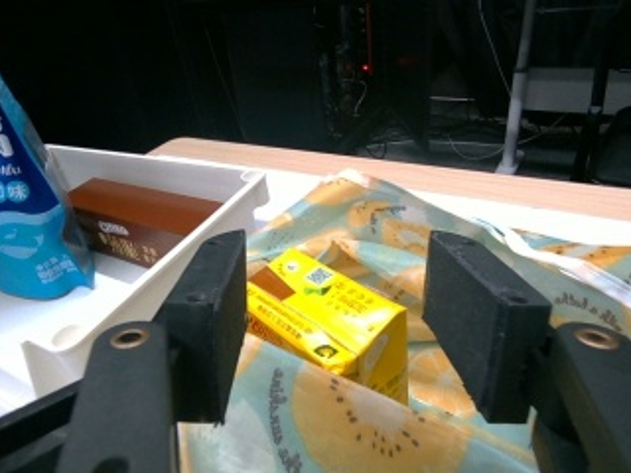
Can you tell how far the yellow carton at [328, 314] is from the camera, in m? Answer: 0.162 m
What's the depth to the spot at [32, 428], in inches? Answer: 2.4 in
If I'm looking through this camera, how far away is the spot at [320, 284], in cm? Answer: 17.5 cm
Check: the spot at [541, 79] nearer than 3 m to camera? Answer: Yep
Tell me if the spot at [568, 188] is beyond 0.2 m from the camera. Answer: Yep
